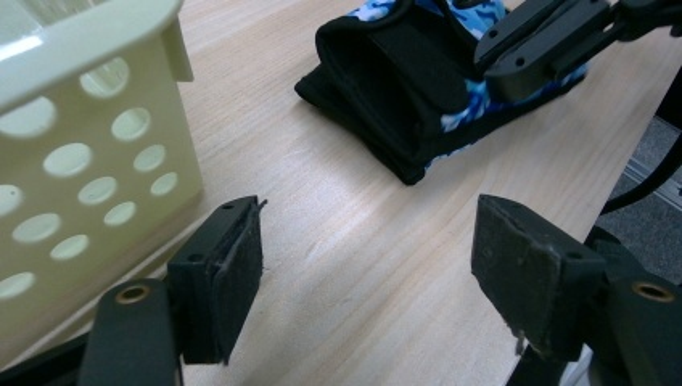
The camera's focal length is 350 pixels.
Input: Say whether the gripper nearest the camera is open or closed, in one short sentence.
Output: The gripper is open.
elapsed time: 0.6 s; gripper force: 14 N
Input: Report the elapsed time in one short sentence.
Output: The elapsed time is 0.6 s.
Input: Is the spot near 419,89 set back farther from the camera than the spot at pixel 660,248? Write 1 for yes and 0 for no.
Output: 0
Input: If you measured straight from the spot near 419,89 to the spot at pixel 439,253 with a ruler, what would you get?
Output: 6.3 centimetres
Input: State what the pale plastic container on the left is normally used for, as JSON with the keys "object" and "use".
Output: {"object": "plastic basket", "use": "holding and storing items"}
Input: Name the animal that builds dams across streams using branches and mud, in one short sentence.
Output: Beavers build dams across streams.
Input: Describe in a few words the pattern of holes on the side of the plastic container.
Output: Rows of round holes
